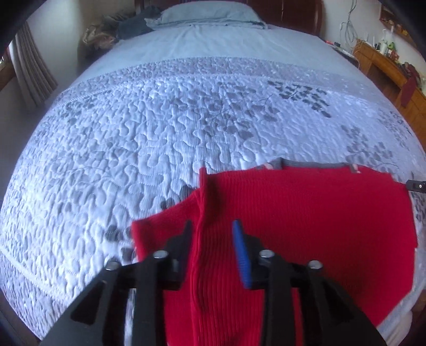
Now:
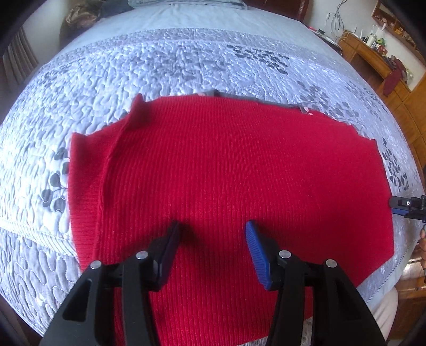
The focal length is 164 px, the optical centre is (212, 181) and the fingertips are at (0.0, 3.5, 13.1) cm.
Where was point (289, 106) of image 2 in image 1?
[341, 165]
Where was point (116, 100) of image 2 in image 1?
[168, 164]
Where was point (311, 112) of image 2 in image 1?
[359, 169]
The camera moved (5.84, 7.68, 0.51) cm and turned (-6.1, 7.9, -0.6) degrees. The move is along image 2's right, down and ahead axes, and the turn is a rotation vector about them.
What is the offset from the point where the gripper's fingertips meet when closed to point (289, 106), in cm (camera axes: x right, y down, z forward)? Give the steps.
Match in image 1: (341, 165)
Lens distortion: too large to triangulate
Estimated depth ≈ 23.5 cm
Right of the camera ≈ 12.9 cm
Down from the camera ≈ -12.7 cm
From the fingertips = (right, down, depth) - fingertips = (12.9, -12.7, 23.5) - (0.0, 3.5, 13.1) = (12.9, -16.2, 10.4) cm
Between the fingers? no
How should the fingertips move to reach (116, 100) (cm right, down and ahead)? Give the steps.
Match in image 1: (168, 164)
Lens distortion: too large to triangulate
Estimated depth ≈ 19.5 cm
Right of the camera ≈ -14.6 cm
Down from the camera ≈ -12.2 cm
From the fingertips = (right, down, depth) - fingertips = (-14.6, -12.2, 19.5) - (0.0, 3.5, 13.1) = (-14.6, -15.7, 6.4) cm
Between the fingers? no
